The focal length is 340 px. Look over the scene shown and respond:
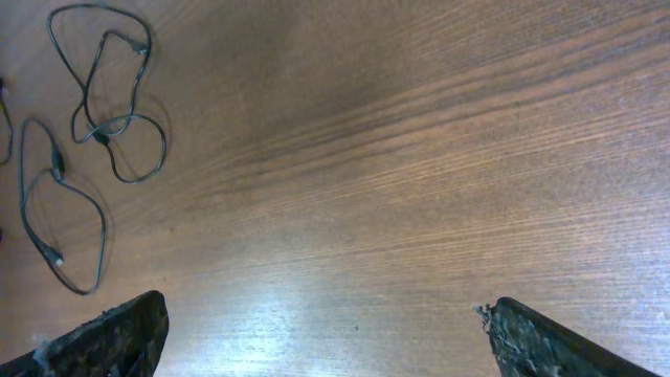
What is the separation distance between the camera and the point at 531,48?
19.1 centimetres

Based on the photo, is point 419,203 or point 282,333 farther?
point 282,333

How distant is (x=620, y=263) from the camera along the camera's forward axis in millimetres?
184

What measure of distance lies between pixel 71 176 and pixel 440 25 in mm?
496

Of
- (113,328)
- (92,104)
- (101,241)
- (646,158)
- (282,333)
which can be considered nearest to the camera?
(113,328)

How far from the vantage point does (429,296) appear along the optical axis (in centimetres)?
23.7

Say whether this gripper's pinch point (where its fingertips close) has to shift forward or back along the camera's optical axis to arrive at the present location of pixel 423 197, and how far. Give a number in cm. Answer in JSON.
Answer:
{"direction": "forward", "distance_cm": 13.6}

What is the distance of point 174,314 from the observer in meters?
0.382

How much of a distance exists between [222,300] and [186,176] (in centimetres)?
13.0

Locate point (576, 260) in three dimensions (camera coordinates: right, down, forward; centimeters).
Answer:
(14.0, 4.2, 19.3)

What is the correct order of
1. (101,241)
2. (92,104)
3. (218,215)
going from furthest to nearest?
(101,241), (92,104), (218,215)

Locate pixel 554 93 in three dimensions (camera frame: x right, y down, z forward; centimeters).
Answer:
(12.4, -5.2, 18.9)

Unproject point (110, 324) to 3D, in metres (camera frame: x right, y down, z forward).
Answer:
(-0.047, 0.029, 0.072)

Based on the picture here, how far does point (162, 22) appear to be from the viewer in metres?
0.336

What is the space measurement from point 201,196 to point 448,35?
260 mm

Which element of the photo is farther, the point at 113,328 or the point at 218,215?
the point at 218,215

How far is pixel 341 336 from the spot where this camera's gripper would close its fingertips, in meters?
0.202

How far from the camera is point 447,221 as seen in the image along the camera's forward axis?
225 millimetres

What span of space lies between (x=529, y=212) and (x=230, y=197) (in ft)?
0.795

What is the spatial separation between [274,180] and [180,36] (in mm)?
174

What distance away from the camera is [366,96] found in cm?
24.2

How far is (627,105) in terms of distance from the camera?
17.4 cm

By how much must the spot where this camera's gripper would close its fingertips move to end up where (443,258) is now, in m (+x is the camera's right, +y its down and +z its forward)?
(0.076, 0.013, 0.135)

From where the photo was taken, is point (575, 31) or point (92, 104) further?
point (92, 104)

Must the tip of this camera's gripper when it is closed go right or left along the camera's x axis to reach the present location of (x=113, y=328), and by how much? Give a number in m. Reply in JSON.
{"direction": "left", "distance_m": 0.047}

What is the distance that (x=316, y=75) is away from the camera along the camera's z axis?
0.259 metres

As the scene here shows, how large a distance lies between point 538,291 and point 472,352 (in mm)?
61
